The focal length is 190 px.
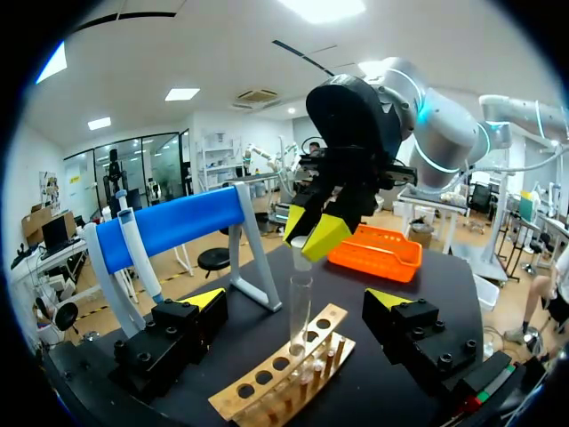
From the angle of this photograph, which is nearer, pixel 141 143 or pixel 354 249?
pixel 354 249

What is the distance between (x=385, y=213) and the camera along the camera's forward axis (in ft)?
11.270

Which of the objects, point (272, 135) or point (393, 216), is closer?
point (393, 216)

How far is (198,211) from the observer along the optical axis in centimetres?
27.8

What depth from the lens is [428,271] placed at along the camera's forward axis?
1.501 ft

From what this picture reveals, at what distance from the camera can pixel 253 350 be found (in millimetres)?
285

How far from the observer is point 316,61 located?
206.5 cm

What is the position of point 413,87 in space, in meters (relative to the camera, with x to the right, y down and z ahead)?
(0.162, -0.182, 0.166)

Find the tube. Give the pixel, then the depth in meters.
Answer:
(301, 311), 0.176 meters

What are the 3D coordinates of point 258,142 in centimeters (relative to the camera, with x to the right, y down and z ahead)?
(-106.7, -241.8, 533.1)

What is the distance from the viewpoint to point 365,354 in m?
0.259

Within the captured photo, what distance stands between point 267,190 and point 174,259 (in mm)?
3857

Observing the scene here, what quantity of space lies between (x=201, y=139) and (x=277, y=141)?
2.703 m

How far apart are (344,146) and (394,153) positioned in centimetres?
5.8

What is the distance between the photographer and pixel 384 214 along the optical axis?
331.5 cm

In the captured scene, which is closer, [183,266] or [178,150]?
[183,266]

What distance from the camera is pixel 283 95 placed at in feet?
12.042

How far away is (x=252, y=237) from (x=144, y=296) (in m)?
1.851
